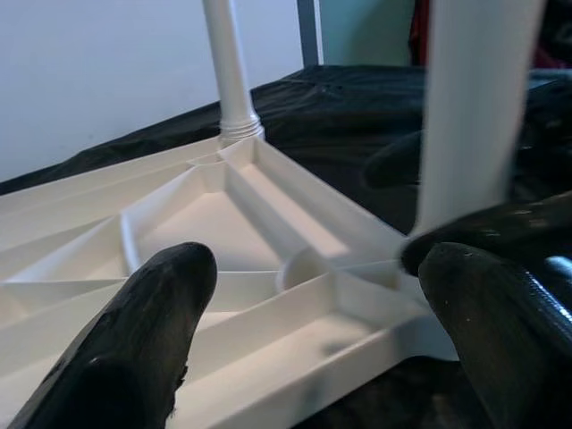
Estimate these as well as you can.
Relative to the camera, the surface at (x=178, y=331) sits at a depth of 8 centimetres.
Looking at the surface at (x=341, y=376) and the surface at (x=159, y=136), the one further back is the surface at (x=159, y=136).
The estimated depth of the surface at (x=328, y=214) from the camera is 26 centimetres.
